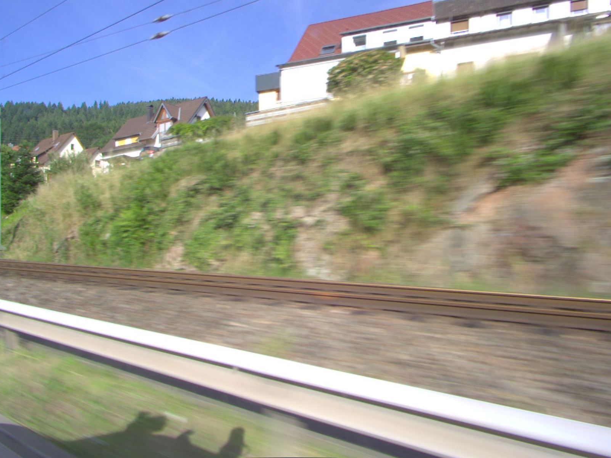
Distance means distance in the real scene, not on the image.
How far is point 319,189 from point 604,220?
19.8 ft

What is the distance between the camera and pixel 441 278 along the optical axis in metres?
8.22

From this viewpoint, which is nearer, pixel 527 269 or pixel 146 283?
pixel 146 283

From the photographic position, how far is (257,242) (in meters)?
10.8

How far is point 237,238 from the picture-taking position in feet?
37.0

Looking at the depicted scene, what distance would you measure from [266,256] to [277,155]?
10.5ft

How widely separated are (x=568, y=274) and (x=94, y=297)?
8353mm

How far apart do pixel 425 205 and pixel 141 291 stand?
6.31m

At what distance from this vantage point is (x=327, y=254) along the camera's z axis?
9.73 meters

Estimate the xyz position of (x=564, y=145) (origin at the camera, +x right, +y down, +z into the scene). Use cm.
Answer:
(515, -160, 773)

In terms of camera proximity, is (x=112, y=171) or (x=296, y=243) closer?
(x=296, y=243)

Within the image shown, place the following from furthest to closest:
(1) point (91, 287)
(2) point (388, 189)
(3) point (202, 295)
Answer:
1. (2) point (388, 189)
2. (1) point (91, 287)
3. (3) point (202, 295)

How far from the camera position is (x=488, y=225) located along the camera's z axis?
8052 millimetres

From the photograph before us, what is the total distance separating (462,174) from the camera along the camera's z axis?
338 inches

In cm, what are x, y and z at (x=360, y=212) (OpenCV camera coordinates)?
(136, -41, 942)

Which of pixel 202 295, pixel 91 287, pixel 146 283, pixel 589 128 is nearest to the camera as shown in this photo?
pixel 202 295

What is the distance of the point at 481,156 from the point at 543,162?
1.16 meters

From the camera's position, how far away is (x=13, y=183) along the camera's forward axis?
1184 inches

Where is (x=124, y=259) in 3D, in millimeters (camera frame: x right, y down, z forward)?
(-6691, 1089, 13560)

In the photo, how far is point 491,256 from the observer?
25.7ft

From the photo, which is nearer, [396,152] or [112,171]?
[396,152]

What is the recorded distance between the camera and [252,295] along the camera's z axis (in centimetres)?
575

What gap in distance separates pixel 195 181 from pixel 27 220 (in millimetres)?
13253
